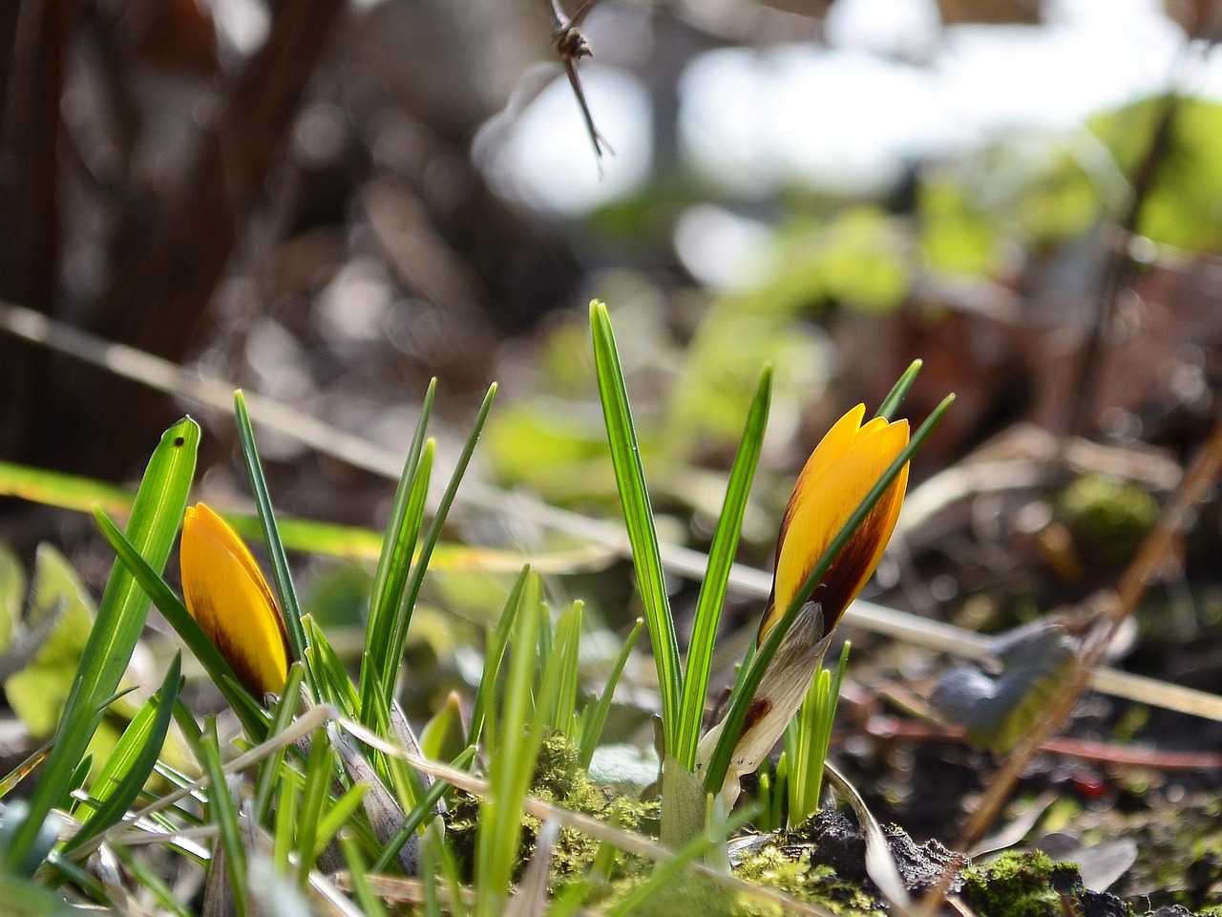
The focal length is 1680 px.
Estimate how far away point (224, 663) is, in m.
0.215
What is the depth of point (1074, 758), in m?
0.296
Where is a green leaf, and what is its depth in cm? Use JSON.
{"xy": [638, 521], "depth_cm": 21.6}
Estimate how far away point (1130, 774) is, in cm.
29.2
